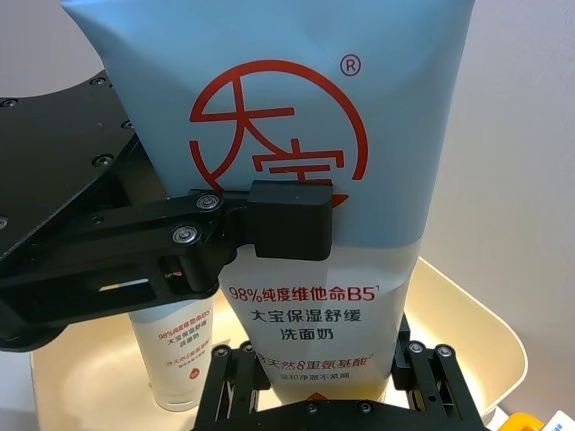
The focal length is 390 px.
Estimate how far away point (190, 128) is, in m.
0.085
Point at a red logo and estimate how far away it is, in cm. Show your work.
Pixel: (296, 160)
Endpoints: (274, 60), (280, 177)
Span in the image = sqrt((280 - 274)**2 + (177 - 60)**2) = 117 px
True span ~ 2.5 cm
Depth = focal length * true span / span in the image = 390 * 2.5 / 117 = 8.3 cm
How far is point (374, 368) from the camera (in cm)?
13.5
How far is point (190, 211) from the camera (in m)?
0.088
